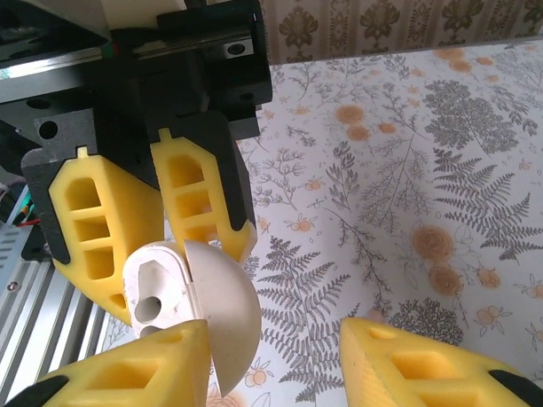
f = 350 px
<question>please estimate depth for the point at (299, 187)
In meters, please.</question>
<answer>I'd estimate 0.407 meters.</answer>
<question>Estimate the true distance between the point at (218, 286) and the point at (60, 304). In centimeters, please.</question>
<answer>About 32.9 centimeters.</answer>
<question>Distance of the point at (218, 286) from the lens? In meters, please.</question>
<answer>Looks like 0.096 meters.</answer>
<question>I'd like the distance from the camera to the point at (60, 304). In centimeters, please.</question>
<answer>Looks like 34.6 centimeters.</answer>
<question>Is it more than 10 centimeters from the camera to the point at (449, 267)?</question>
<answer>Yes.</answer>
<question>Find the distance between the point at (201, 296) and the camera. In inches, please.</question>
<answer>About 3.7 inches from the camera.</answer>
